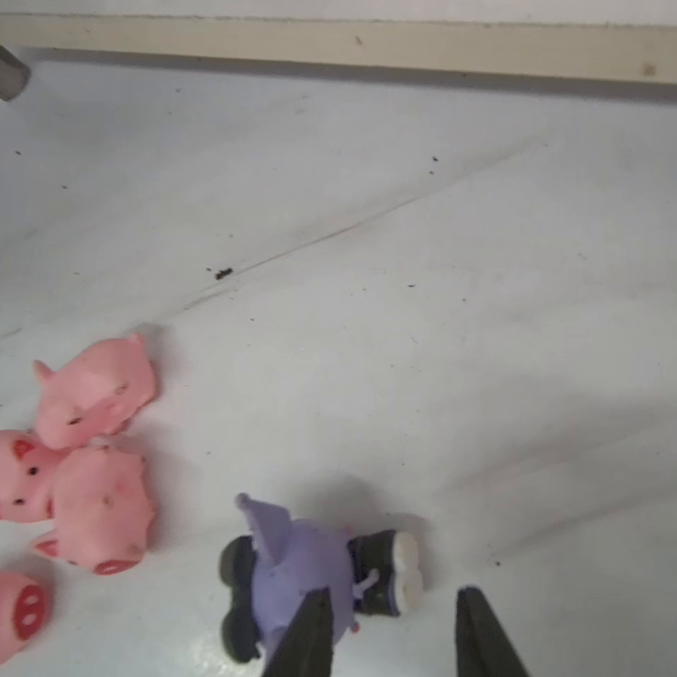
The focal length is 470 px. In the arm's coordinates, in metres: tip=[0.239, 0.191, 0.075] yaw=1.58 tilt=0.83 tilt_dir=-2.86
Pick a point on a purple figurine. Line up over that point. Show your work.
Purple figurine: pixel (297, 557)
Going straight down, the gripper lands at: (441, 573)
Gap right in the image ≈ -0.033 m
Gap up in the image ≈ 0.007 m
Image right, in the arm's axes = (cos(yaw), sin(yaw)) = (cos(1.58), sin(1.58)) = (-0.009, 1.000)
Image up, in the arm's axes = (-sin(yaw), cos(yaw)) = (-1.000, -0.009)
Move = gap right × image right + gap up × image up = -0.033 × (-0.009, 1.000) + 0.007 × (-1.000, -0.009) = (-0.007, -0.033) m
Target = tip + move = (0.239, 0.191) + (-0.007, -0.033) = (0.232, 0.158) m
Length of the move = √((-0.007)² + (-0.033)²) = 0.034 m
Already lined up (within 0.02 m)? 0.034 ≥ 0.02, so no
